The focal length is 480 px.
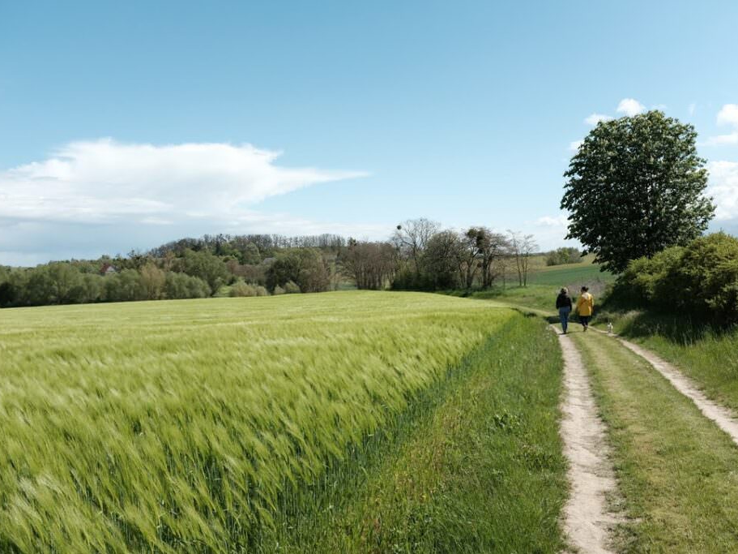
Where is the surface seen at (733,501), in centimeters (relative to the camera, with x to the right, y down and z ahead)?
(393, 242, 508)

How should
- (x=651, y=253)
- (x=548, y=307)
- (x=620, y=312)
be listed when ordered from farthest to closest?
1. (x=548, y=307)
2. (x=651, y=253)
3. (x=620, y=312)

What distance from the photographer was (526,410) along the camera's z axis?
27.4ft

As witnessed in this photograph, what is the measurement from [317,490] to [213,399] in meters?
1.39

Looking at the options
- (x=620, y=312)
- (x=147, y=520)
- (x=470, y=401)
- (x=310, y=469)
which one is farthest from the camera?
(x=620, y=312)

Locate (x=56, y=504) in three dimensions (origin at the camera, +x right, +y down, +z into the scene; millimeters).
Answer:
(-1850, 1349, 2894)

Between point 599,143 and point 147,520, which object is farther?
point 599,143

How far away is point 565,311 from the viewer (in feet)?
73.1

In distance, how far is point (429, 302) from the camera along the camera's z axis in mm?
40882

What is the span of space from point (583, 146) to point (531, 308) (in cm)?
1714

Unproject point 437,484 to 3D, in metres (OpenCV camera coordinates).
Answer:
(0.75, 2.29, 5.29)

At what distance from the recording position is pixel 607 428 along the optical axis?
795 centimetres

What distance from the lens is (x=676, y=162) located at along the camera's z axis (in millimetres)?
30643

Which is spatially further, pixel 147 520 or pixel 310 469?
pixel 310 469

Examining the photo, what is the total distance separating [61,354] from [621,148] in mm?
33824

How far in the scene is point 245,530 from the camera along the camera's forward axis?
3.43 metres

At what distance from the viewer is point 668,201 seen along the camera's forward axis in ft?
99.5

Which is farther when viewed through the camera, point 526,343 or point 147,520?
point 526,343

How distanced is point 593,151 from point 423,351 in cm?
2960

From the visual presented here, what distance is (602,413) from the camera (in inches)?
346

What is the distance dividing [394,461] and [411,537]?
2.82 ft

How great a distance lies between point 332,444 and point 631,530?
311 centimetres

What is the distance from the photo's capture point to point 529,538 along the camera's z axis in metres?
4.45
